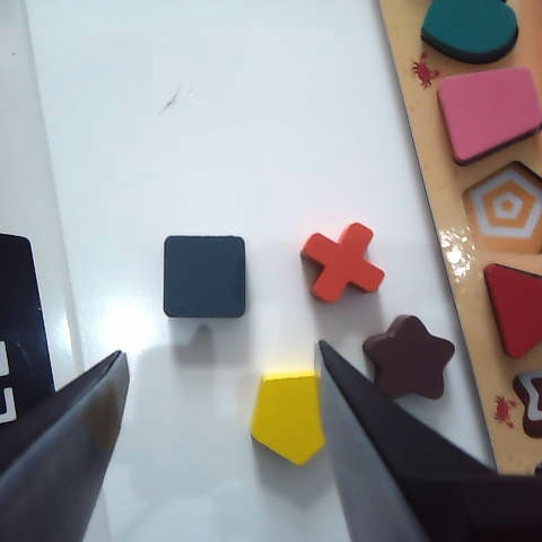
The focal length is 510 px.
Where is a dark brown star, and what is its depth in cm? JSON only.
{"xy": [410, 357], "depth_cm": 21.4}
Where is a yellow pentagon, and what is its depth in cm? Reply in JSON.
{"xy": [289, 419], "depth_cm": 20.7}
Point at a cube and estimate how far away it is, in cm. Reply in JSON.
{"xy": [204, 277], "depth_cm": 21.0}
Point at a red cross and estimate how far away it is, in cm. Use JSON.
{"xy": [342, 263], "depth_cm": 21.5}
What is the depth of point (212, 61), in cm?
23.3
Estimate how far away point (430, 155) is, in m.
0.222
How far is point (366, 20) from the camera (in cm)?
23.3
